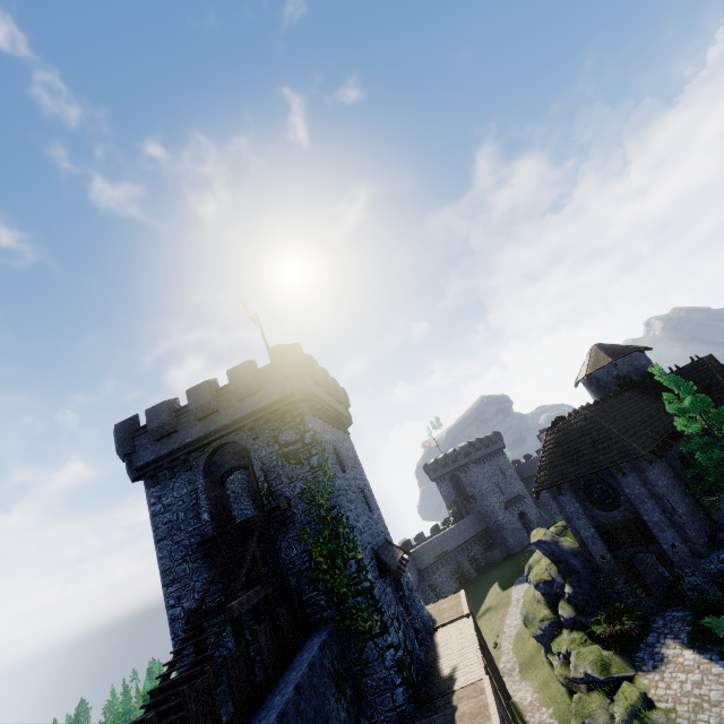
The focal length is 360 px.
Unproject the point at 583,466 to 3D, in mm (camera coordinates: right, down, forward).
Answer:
(13221, 6255, 21641)

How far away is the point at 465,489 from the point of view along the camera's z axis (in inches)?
2638

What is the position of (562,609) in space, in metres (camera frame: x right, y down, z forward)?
(11.93, 14.68, 21.50)

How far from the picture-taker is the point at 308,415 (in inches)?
757

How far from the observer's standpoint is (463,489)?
219ft

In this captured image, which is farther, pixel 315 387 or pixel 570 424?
pixel 570 424

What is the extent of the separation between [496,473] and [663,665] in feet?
153

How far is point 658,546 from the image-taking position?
1938 centimetres

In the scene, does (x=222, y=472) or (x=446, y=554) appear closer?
(x=222, y=472)

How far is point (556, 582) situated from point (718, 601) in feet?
25.1

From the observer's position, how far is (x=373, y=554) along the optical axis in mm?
18578

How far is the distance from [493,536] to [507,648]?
102 feet

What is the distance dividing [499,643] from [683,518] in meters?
20.1

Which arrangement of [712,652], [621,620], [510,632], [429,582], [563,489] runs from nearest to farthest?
1. [712,652]
2. [621,620]
3. [563,489]
4. [510,632]
5. [429,582]

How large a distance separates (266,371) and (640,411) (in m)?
25.0

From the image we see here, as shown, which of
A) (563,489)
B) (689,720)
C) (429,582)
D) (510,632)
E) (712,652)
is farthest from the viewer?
(429,582)

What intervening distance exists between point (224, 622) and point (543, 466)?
20.7 metres

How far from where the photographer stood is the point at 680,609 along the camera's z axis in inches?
736

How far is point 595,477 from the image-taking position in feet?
68.3

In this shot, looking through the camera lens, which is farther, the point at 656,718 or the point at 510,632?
the point at 510,632

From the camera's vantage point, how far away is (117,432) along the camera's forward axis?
780 inches

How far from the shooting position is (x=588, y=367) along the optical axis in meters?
32.5

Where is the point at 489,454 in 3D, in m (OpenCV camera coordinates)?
(22.06, 15.98, 62.75)
